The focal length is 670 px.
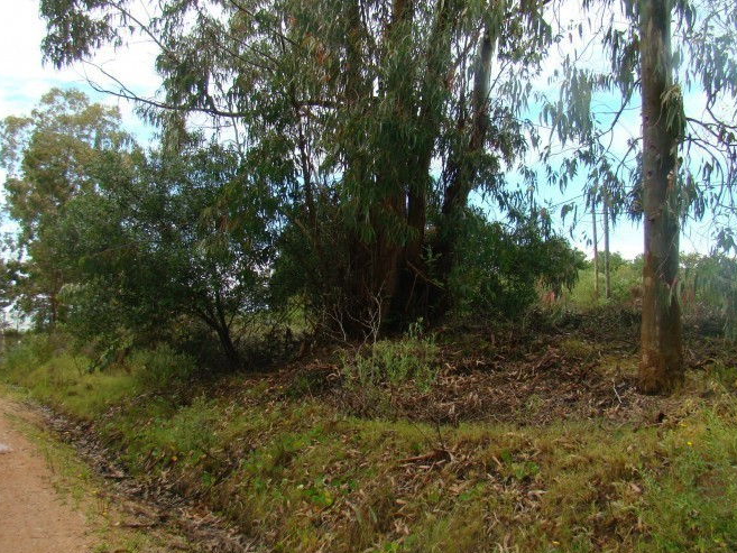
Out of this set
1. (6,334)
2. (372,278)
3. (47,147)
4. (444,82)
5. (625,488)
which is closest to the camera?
(625,488)

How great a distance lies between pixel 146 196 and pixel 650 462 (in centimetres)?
1101

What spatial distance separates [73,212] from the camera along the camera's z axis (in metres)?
14.0

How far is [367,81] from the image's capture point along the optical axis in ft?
34.5

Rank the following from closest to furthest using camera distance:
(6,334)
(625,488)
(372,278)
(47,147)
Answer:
(625,488), (372,278), (47,147), (6,334)

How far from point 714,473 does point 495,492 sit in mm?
1793

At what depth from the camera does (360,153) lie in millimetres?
10086

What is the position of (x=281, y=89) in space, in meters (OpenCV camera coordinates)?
(-1.50, -3.21, 11.35)

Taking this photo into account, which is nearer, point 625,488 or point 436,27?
point 625,488

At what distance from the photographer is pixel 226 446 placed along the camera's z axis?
30.9ft

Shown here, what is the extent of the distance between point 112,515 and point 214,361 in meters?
7.14

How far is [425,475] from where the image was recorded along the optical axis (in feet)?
21.7

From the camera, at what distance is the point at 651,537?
4.69m

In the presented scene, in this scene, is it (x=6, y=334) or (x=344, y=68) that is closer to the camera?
(x=344, y=68)

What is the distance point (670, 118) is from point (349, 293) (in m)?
6.91

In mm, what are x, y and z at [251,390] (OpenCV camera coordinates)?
(-2016, 1975, 11565)

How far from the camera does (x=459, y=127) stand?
11.1 meters

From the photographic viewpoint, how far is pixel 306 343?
13432mm

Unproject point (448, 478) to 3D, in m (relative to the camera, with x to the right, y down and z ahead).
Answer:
(0.76, 1.93, 6.42)

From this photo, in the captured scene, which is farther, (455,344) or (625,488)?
(455,344)

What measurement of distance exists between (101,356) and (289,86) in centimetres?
835

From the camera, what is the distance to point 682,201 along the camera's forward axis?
6.98m

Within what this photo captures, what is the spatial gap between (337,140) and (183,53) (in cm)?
450
